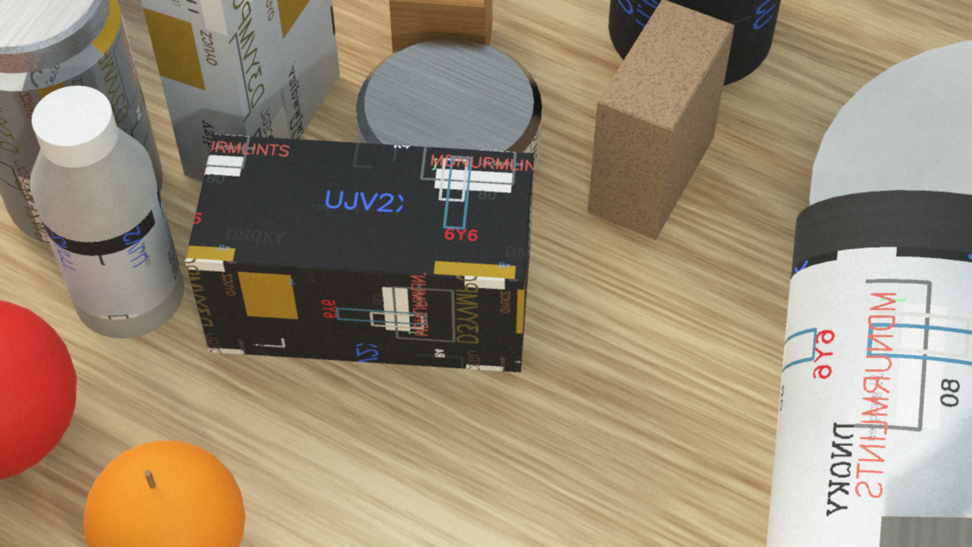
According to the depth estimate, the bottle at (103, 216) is 62.1 cm from the camera.
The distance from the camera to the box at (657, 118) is 65.9 cm.
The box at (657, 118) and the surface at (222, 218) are 18.3 cm apart.
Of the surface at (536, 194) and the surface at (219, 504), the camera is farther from the surface at (536, 194).
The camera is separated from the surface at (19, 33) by 61.4 cm.
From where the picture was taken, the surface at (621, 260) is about 71.3 cm away.
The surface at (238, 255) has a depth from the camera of 62.9 cm.
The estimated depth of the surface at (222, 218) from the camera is 64.0 cm.
